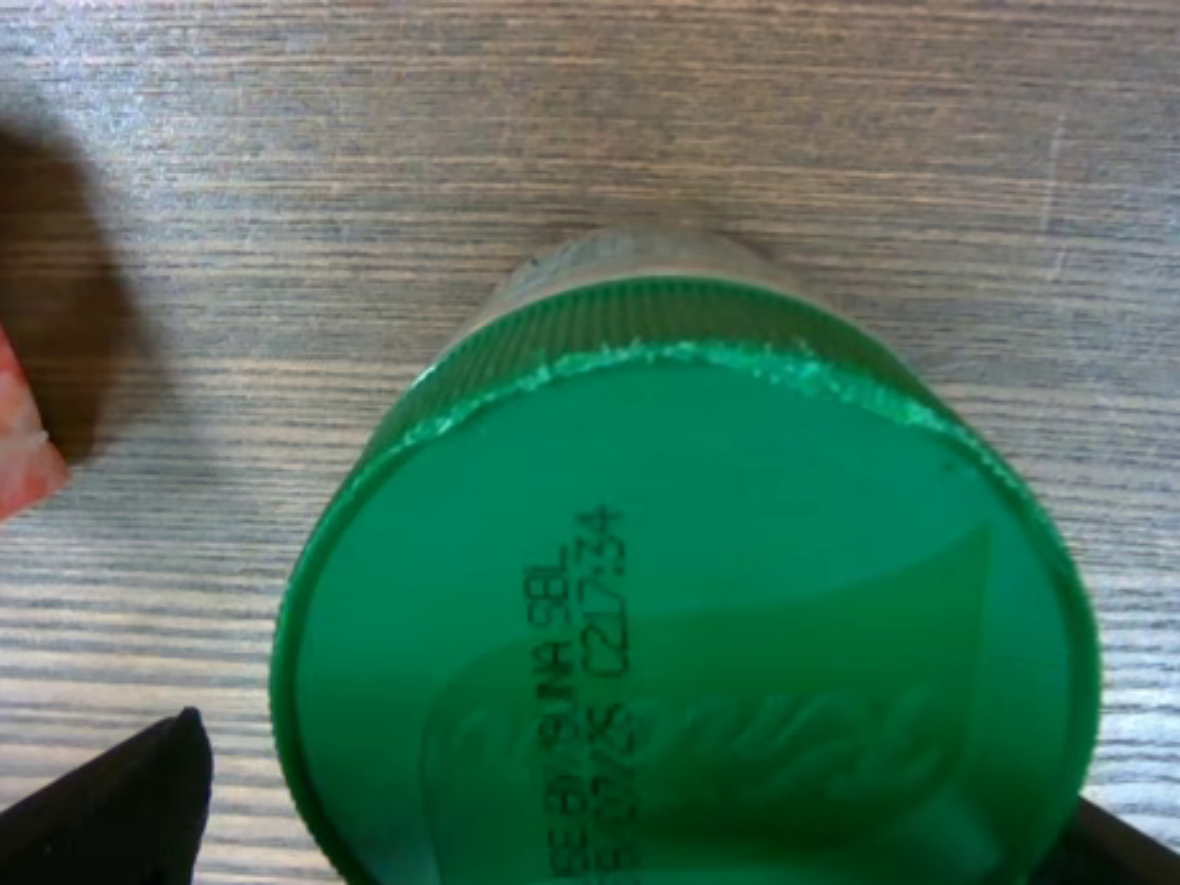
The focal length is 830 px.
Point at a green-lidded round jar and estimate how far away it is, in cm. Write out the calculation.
Position in the image: (689, 664)
Edges: (294, 573), (1074, 573)
Apparent span = 1074 - 294 = 780 px
True span ≈ 6.0 cm
Depth = focal length × true span / apparent span = 830 × 6.0 / 780 = 6.4 cm
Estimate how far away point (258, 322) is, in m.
0.142
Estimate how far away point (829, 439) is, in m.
0.060
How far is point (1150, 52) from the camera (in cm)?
11.9
